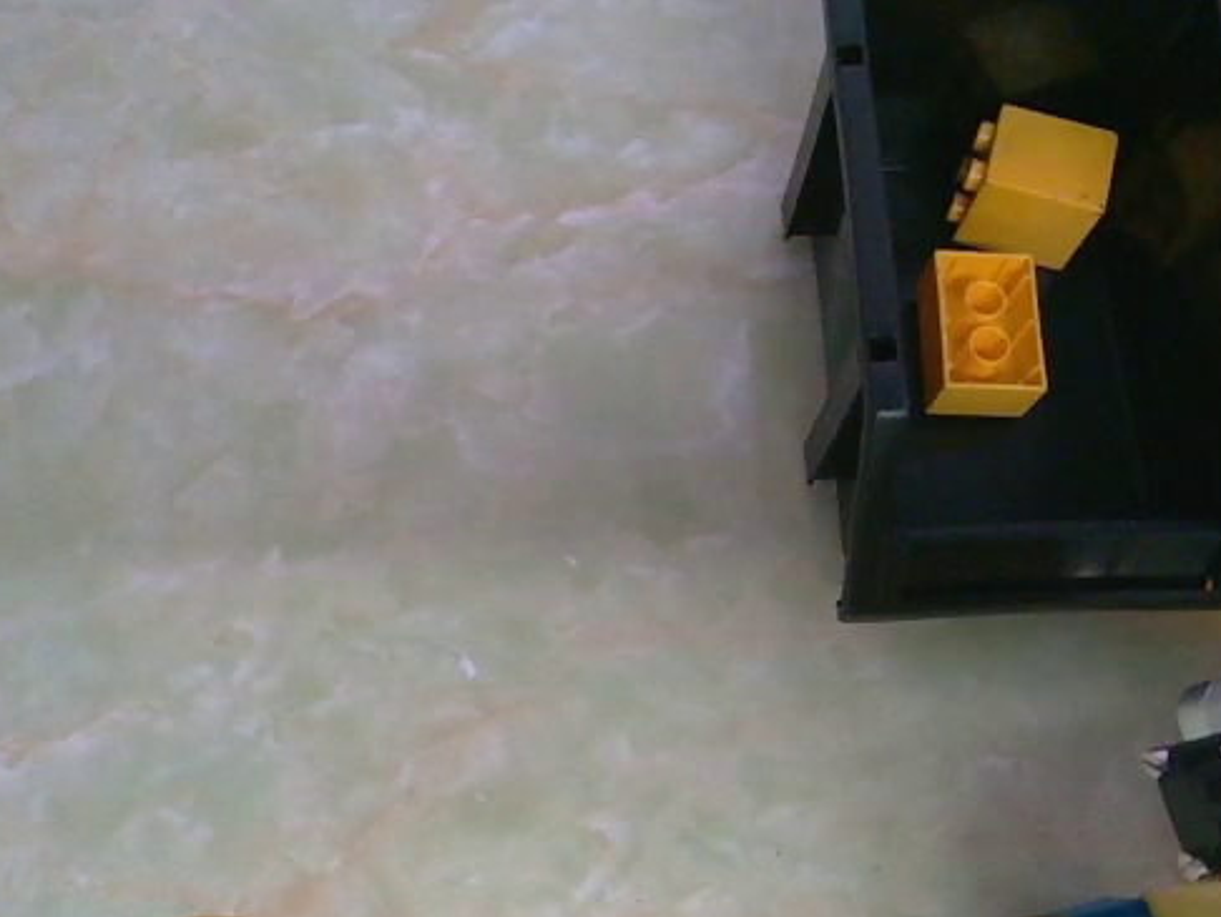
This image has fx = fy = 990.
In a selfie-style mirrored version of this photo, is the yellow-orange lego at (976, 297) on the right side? No
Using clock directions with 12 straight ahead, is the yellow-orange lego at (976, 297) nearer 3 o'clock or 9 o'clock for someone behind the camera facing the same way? 3 o'clock
